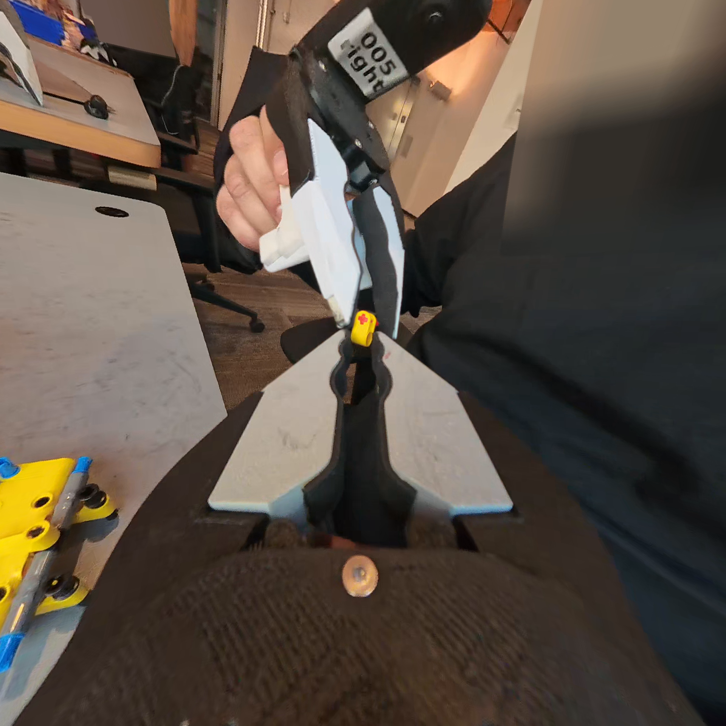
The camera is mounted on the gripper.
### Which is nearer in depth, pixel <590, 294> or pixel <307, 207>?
Pixel <307, 207>.

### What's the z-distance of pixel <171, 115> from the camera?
216.8 cm.

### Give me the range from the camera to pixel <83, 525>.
13.9 cm.

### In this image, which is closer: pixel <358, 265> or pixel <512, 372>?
Pixel <358, 265>.

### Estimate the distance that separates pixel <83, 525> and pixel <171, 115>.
300.3 cm.

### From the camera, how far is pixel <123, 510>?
14.9 cm.

